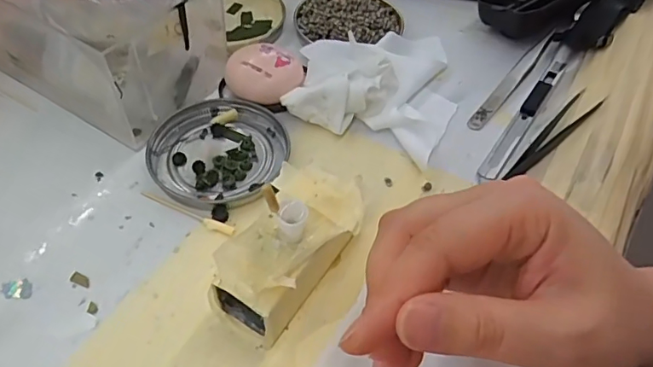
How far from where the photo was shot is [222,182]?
0.293 metres

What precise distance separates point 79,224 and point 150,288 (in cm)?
5.7

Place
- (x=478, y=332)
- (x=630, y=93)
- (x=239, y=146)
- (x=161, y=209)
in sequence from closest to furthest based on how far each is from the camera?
(x=478, y=332) < (x=161, y=209) < (x=239, y=146) < (x=630, y=93)

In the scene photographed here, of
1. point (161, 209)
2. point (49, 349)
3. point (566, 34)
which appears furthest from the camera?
point (566, 34)

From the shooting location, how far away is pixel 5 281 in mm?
253

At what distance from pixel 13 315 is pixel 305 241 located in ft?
0.459

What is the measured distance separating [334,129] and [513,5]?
20.1cm

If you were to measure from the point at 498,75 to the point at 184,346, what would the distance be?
0.269 meters

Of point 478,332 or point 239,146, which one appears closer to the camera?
point 478,332

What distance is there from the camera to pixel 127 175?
0.297m

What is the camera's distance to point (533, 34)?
384 millimetres

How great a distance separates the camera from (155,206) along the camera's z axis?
28.2 cm

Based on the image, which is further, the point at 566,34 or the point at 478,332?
the point at 566,34

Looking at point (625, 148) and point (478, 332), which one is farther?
point (625, 148)

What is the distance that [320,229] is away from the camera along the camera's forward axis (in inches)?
9.40

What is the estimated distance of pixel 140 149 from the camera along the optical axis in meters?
0.306

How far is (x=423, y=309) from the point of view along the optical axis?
0.530 feet

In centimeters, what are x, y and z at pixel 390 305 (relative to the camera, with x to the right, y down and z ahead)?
(2.1, 3.9, 16.8)

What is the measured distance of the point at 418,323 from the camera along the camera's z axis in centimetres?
16.0

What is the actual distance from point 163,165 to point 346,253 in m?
0.119

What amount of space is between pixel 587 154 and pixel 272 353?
0.720ft

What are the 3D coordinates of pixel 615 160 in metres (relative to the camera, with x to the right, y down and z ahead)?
(0.174, -0.014, 0.315)

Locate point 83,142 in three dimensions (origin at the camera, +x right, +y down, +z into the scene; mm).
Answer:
(-144, -24, 309)
